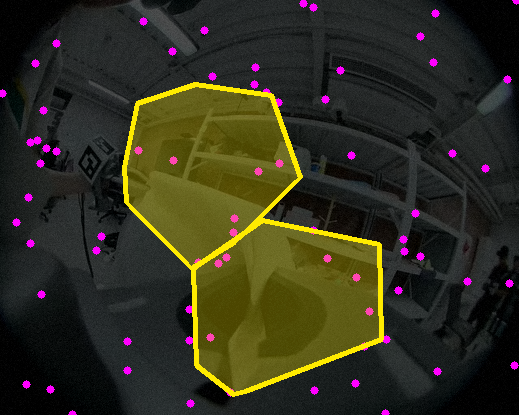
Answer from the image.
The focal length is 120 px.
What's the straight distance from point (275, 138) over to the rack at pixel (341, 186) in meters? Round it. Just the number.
0.8
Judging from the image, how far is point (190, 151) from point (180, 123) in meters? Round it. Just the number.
1.7
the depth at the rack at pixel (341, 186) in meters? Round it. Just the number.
0.7
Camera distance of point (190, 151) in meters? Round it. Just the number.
1.4
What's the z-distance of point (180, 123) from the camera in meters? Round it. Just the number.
2.3
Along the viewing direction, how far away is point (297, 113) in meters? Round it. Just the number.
1.4
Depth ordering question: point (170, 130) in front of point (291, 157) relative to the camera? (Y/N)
N.
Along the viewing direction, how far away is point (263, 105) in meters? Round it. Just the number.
1.0
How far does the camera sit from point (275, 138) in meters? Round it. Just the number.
1.2
